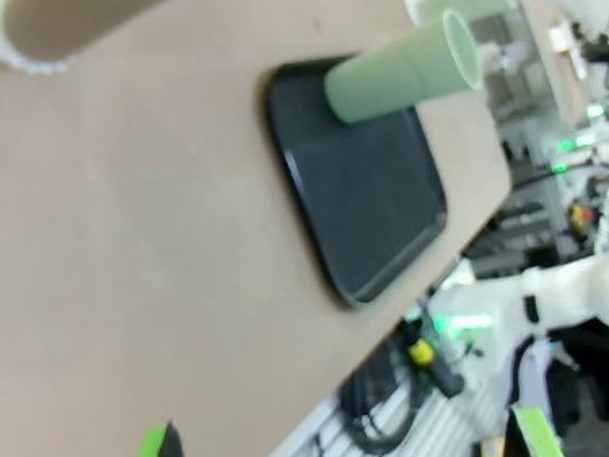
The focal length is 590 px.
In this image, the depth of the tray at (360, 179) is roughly 0.676m.
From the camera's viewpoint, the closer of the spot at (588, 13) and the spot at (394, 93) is the spot at (394, 93).
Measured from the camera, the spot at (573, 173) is 2.807m away.
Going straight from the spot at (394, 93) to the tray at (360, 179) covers 0.122m.
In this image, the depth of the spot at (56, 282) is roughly 0.378m.
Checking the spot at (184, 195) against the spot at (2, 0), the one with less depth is the spot at (2, 0).
